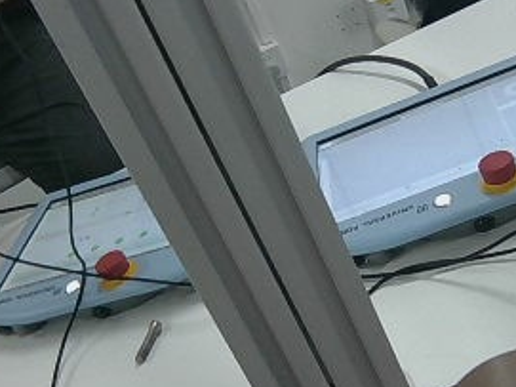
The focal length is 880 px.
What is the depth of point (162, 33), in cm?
30.4
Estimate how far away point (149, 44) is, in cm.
30.3
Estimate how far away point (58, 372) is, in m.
0.781
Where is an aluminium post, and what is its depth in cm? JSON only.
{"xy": [227, 124], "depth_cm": 32.4}
